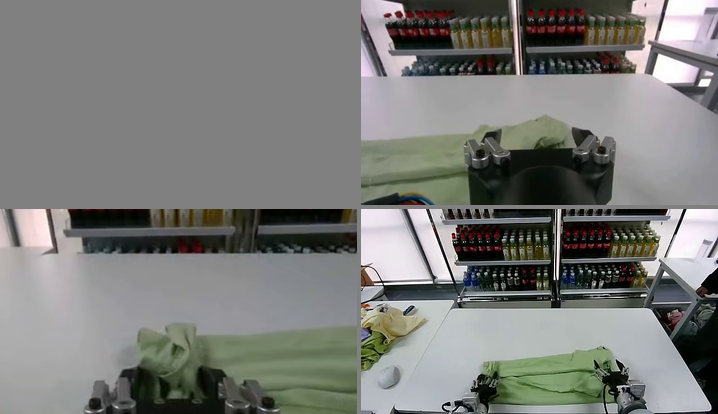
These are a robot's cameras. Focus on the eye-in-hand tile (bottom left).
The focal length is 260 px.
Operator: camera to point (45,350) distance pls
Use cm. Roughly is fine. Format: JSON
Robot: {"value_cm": 27}
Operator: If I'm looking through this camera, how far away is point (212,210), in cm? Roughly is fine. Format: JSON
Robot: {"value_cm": 133}
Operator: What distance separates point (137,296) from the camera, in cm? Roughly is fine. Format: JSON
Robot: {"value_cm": 40}
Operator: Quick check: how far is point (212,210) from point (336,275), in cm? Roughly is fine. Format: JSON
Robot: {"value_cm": 97}
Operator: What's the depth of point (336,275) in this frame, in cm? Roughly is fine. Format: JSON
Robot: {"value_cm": 48}
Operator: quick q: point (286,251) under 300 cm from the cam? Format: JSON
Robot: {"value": true}
